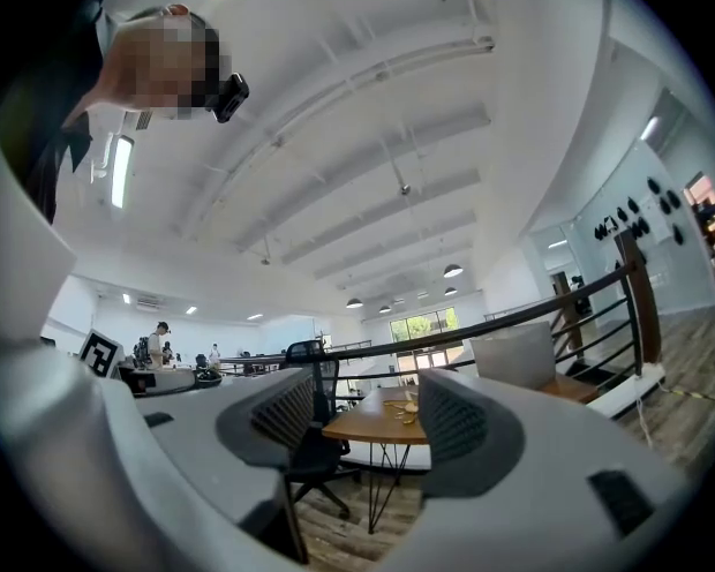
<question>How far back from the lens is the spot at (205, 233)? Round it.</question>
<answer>roughly 3.0 m</answer>
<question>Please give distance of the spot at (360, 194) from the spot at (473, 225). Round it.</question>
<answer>roughly 3.5 m</answer>
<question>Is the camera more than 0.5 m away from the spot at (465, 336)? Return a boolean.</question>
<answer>true</answer>
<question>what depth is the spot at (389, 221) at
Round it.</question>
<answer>roughly 4.2 m</answer>
